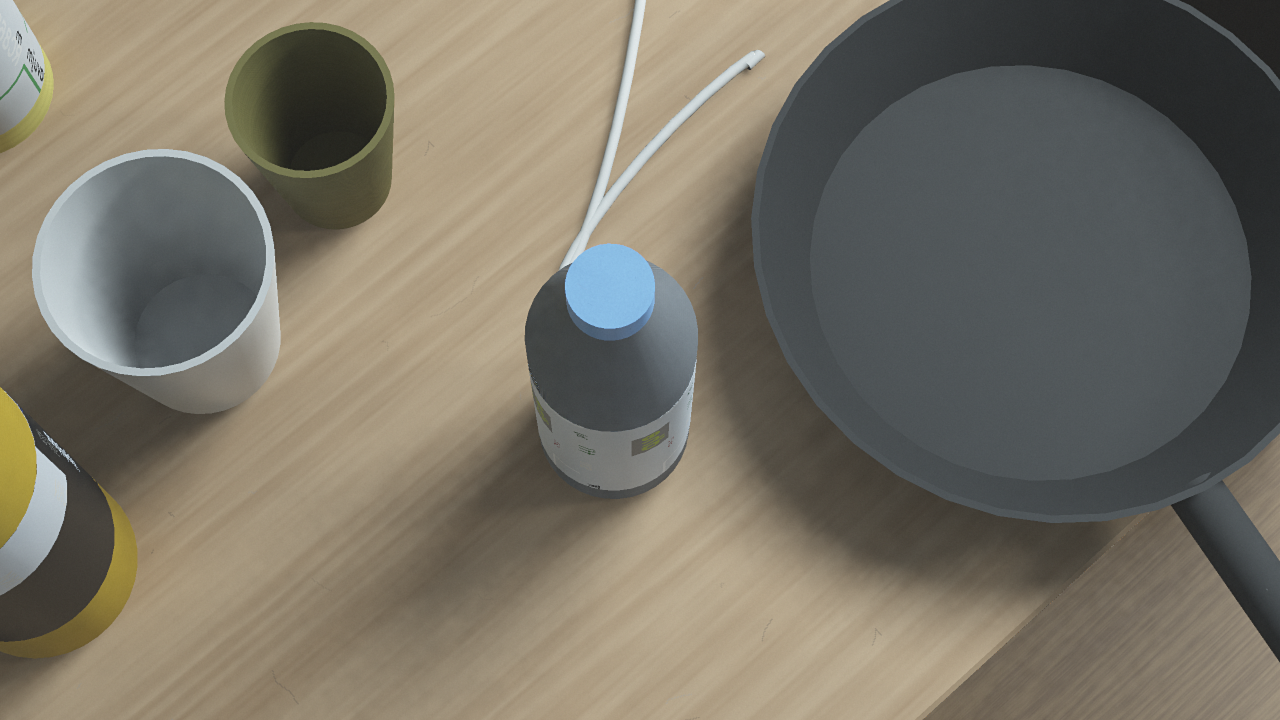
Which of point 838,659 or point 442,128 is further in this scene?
point 442,128

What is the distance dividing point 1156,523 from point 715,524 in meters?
0.783

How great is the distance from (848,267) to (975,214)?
6.0 centimetres

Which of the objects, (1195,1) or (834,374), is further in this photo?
(1195,1)

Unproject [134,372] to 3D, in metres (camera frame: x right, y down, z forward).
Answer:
(-0.185, 0.005, 0.763)

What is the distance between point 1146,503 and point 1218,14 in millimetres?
527

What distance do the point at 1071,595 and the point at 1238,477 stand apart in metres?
0.158

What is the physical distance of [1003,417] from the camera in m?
0.858

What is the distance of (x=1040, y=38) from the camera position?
35.24 inches

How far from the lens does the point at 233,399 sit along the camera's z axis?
2.782 feet

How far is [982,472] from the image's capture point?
0.850 metres

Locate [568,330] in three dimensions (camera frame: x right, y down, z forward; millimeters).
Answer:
(-25, -10, 714)

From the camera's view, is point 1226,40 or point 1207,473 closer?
point 1207,473

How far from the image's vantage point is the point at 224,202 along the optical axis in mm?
809

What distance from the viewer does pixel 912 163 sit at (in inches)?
35.07

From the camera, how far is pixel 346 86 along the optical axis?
0.859m

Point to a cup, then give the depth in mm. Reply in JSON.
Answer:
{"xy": [316, 120], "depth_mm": 883}

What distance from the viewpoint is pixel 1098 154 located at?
0.892 m
